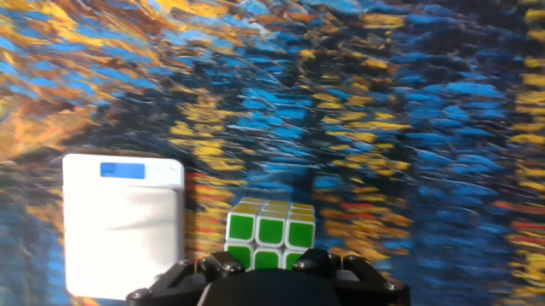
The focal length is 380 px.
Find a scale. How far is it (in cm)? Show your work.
Pixel: (123, 190)
Edges: (65, 226), (183, 226)
Size in pixels = 183 - 65 = 118 px
Real size ~ 10.5 cm
Depth = focal length * real size / size in pixels = 380 * 10.5 / 118 = 33.8 cm
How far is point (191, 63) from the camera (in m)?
0.327
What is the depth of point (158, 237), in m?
0.332
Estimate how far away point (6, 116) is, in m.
0.350
